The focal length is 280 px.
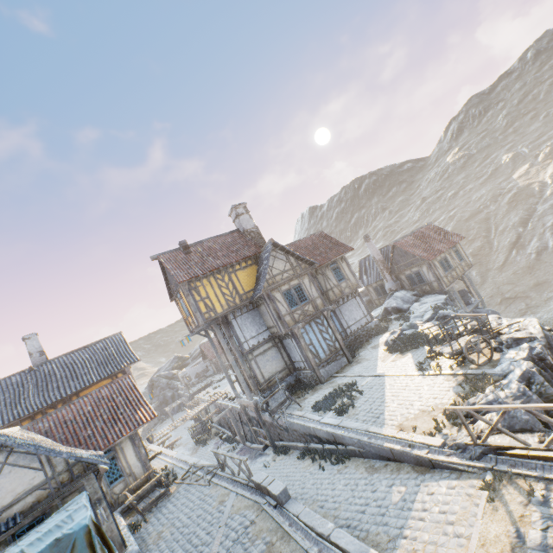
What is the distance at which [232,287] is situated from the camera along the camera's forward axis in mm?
19344

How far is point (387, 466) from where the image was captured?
912 centimetres

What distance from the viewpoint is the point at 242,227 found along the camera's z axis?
2286 centimetres

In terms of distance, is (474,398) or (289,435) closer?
(474,398)

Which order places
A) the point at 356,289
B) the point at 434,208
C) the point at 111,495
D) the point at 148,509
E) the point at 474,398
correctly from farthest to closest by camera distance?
the point at 434,208, the point at 356,289, the point at 111,495, the point at 148,509, the point at 474,398

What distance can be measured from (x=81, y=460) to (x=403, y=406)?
1218cm

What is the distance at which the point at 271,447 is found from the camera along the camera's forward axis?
59.4 feet

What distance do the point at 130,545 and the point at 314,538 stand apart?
26.0 ft

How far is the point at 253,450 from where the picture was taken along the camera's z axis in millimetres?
21062

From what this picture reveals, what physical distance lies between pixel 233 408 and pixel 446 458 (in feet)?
62.0

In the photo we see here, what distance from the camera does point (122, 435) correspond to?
15.0 m

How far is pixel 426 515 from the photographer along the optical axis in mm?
6520

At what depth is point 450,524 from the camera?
593 centimetres

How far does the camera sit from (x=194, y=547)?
9148 millimetres

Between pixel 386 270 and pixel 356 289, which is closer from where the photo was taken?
pixel 356 289

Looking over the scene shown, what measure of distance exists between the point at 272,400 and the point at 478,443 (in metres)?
12.1

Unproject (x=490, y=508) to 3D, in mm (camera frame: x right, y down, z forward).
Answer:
(4396, 4769, 5684)

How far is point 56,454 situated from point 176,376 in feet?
166

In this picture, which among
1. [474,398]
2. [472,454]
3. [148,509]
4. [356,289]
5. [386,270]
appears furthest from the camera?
[386,270]

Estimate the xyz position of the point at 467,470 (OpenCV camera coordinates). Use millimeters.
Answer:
(4751, 4837, 6895)

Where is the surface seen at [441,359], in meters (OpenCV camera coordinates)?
(7.75, 3.90, 12.95)

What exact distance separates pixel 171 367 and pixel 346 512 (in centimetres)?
6113

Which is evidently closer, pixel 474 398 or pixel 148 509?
pixel 474 398
